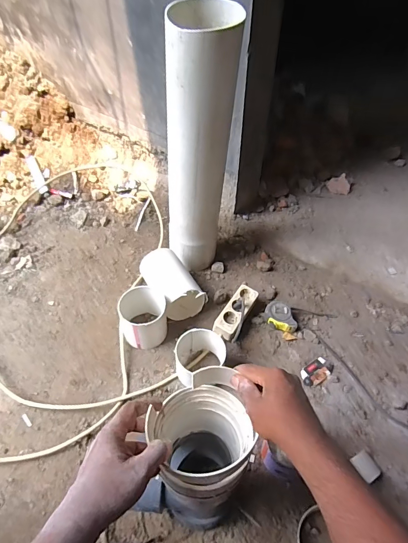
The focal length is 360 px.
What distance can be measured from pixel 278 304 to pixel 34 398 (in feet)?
2.110

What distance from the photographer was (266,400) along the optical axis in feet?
1.305

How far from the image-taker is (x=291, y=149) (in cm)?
137.0

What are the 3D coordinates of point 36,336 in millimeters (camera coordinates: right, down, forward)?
(-441, 173, 945)

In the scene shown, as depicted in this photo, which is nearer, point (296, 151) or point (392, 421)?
point (392, 421)

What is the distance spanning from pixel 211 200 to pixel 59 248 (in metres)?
0.565

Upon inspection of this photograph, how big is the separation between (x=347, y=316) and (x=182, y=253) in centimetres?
50.7

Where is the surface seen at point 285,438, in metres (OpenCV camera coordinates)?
(0.084, 0.173, 0.363)

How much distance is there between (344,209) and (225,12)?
2.596 feet

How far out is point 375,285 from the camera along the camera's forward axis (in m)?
1.015

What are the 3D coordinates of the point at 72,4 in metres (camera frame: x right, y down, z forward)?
(-0.401, -0.816, 1.132)

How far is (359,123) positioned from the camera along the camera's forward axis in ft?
5.843

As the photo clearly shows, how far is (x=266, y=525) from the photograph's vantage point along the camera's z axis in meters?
0.645

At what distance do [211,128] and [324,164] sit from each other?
79.3 centimetres

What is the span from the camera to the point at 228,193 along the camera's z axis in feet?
3.803

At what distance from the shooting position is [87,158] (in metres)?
1.448

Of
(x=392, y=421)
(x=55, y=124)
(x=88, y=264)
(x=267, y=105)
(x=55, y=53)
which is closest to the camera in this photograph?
(x=392, y=421)

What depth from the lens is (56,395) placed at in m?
0.832

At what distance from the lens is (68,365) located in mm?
887

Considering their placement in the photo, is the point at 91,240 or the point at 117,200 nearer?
the point at 91,240

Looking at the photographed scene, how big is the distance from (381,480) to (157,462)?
570 mm

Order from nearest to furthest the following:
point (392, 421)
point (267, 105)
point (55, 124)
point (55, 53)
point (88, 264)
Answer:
point (392, 421)
point (267, 105)
point (88, 264)
point (55, 53)
point (55, 124)

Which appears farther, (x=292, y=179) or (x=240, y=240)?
(x=292, y=179)
